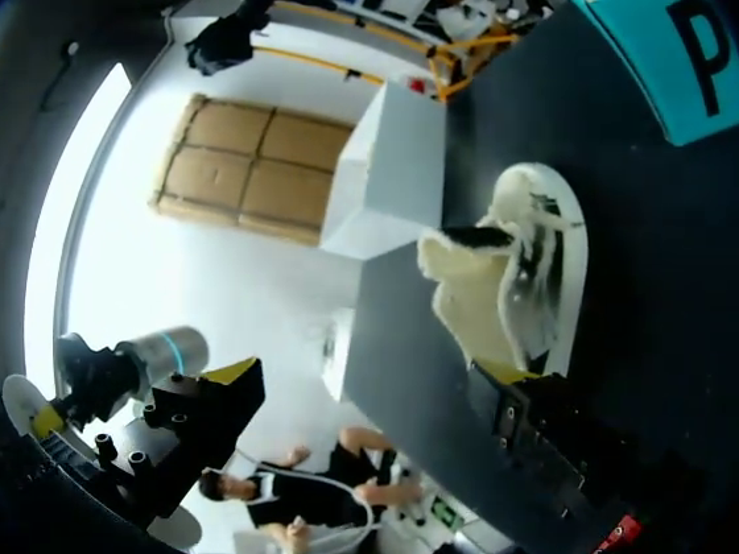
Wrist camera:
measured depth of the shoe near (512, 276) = 17.4 centimetres
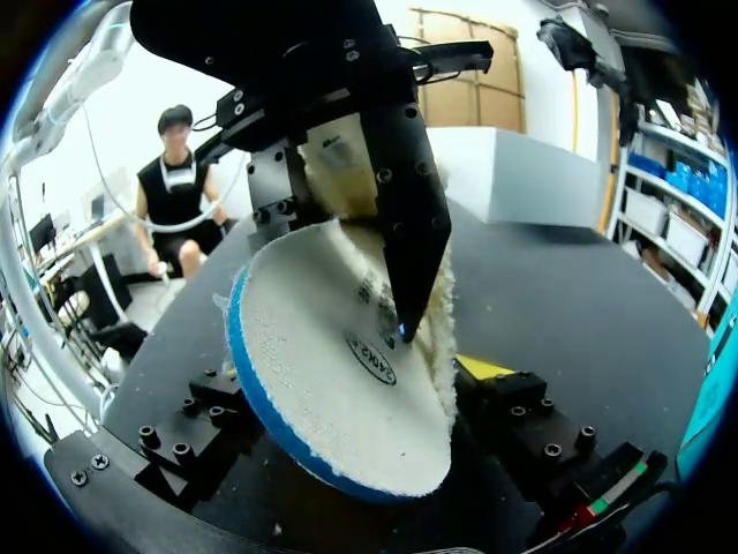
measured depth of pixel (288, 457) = 8.2 centimetres
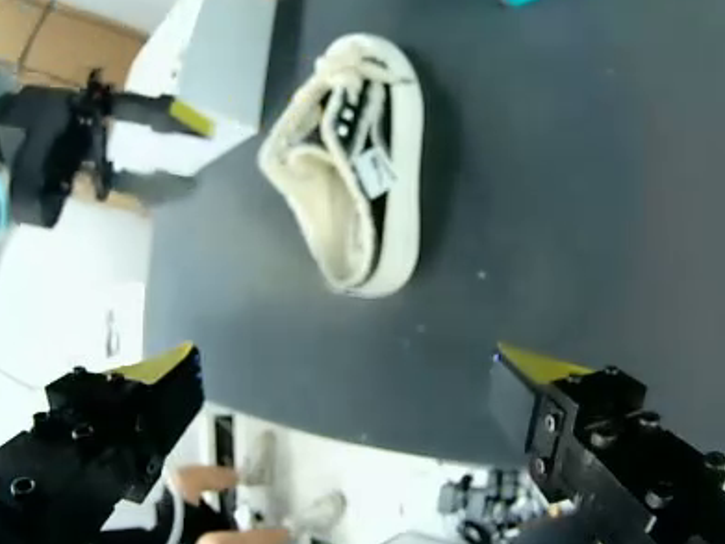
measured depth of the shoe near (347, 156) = 28.2 centimetres
